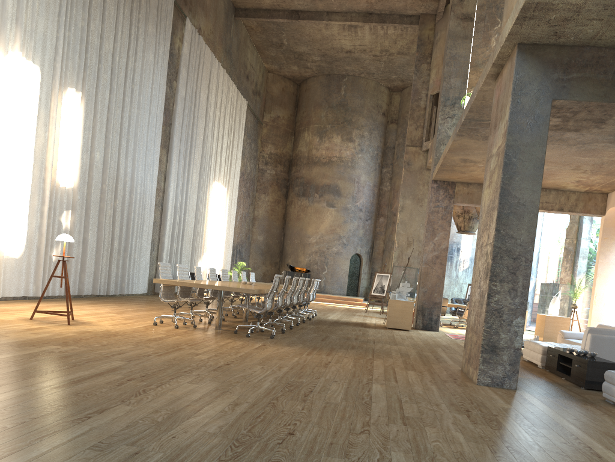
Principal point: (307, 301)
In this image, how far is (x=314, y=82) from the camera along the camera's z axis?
90.6 ft

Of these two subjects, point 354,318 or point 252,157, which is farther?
point 252,157

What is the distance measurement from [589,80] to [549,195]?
793 cm

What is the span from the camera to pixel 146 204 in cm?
1498

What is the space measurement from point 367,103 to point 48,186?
66.7ft

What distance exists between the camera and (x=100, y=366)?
16.0 ft

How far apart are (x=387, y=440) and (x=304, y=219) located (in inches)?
978

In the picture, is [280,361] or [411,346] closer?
[280,361]

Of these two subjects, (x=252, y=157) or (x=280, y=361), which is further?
(x=252, y=157)

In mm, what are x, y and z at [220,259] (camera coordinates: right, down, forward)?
(-3699, -1814, 22342)

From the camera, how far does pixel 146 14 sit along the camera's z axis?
13.8 m

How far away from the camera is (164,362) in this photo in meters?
5.41

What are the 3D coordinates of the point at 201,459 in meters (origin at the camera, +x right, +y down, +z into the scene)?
(-0.56, 0.82, 2.78)

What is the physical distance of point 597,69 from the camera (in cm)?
578

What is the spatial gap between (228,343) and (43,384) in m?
3.48

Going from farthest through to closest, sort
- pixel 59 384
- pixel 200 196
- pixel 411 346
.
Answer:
1. pixel 200 196
2. pixel 411 346
3. pixel 59 384

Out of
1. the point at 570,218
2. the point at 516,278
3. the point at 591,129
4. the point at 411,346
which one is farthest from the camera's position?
the point at 570,218

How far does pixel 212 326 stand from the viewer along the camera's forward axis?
9.20m

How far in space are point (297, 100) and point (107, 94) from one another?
18.4 metres

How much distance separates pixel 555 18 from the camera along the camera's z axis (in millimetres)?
5298

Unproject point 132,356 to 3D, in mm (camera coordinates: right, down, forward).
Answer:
(-1844, 567, 5558)

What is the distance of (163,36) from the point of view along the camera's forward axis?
49.1ft

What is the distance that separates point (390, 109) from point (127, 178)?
18987 mm
